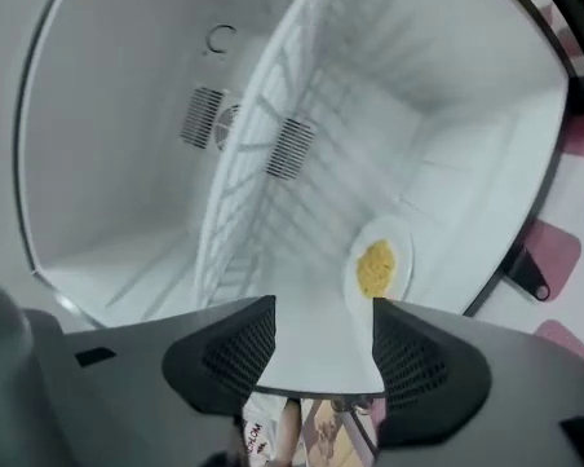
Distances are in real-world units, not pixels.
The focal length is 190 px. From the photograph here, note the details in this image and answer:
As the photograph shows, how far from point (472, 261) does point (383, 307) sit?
0.380 ft

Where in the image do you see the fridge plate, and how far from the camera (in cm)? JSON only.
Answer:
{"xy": [376, 265], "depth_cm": 25.2}

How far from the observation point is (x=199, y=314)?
0.246 ft

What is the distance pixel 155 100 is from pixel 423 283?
1.334ft

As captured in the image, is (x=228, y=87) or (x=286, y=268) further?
(x=286, y=268)

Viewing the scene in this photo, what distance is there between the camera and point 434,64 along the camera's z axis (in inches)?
5.22

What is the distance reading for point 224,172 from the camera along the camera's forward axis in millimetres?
123

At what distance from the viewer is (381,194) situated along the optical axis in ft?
0.956

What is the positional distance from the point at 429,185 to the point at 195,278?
0.271m

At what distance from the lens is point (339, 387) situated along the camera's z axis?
0.182 m

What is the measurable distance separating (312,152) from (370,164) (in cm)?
9.3

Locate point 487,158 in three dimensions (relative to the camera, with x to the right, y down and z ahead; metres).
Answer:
(0.185, -0.067, 0.122)

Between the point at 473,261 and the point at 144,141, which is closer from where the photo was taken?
the point at 473,261

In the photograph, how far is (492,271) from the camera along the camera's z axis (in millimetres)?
110

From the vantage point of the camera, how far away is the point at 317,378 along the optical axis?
187mm

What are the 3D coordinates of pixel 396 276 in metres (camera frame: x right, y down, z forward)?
(0.121, 0.053, 0.212)

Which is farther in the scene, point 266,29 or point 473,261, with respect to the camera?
point 266,29

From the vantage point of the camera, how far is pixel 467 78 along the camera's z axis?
121 millimetres
